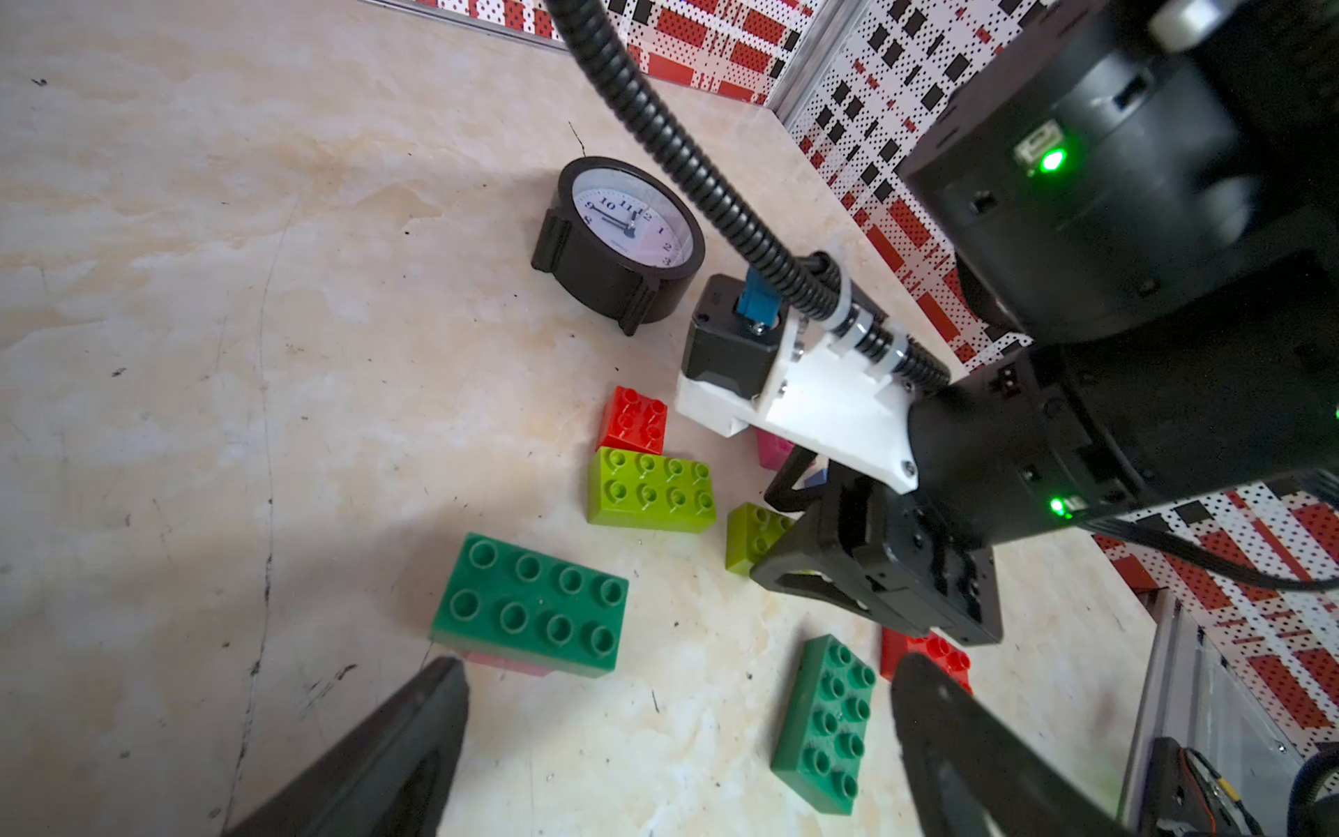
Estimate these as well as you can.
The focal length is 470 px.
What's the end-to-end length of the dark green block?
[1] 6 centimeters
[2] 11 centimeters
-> [1]
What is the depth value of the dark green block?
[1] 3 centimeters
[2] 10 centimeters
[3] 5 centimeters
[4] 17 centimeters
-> [4]
